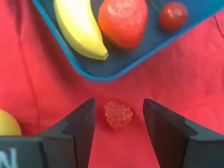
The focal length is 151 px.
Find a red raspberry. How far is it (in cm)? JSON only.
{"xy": [118, 114], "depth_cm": 14.1}
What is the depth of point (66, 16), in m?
0.122
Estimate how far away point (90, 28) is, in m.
0.122
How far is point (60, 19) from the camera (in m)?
0.126
